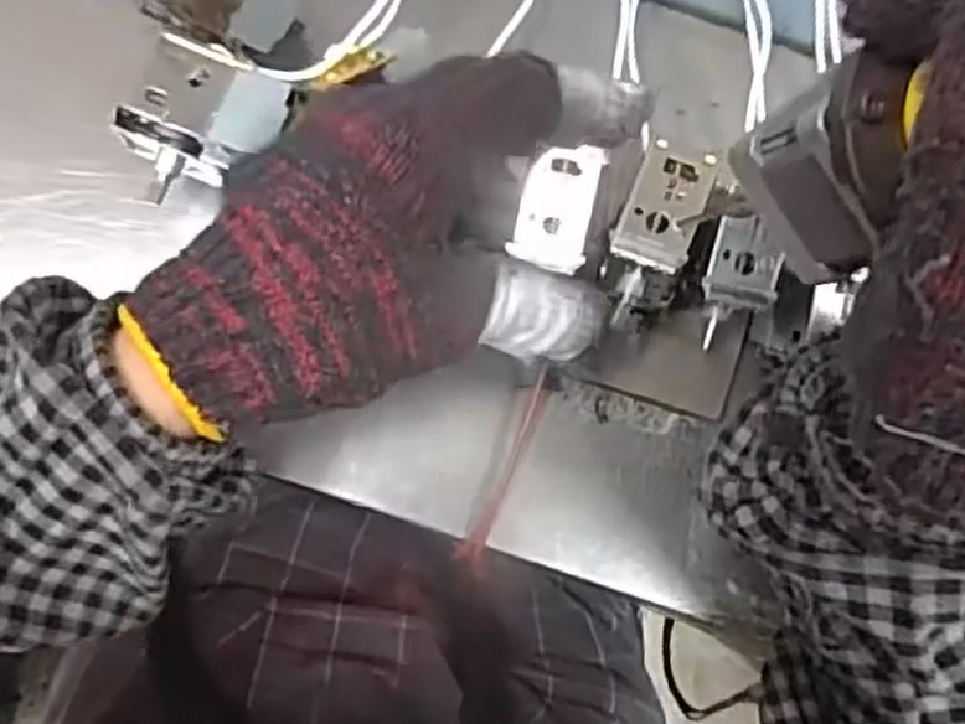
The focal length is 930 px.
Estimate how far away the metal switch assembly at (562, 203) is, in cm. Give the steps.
Endpoints: (582, 146), (555, 273)
Actual size ≈ 4.0 cm
Apparent size = √((582 − 555)² + (273 − 146)²) = 130 px
Distance = focal length × actual size ÷ apparent size = 930 × 4.0 ÷ 130 = 28.6 cm
